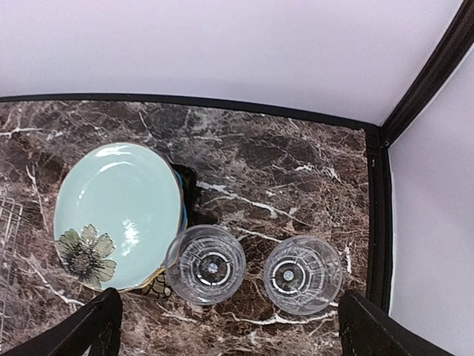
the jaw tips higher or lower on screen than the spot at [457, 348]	Higher.
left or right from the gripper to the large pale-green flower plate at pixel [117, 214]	Left.
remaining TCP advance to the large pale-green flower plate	19.2 cm.
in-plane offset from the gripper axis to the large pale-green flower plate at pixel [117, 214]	14.7 cm left, then 8.6 cm down.
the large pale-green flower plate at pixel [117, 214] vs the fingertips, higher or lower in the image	Higher.
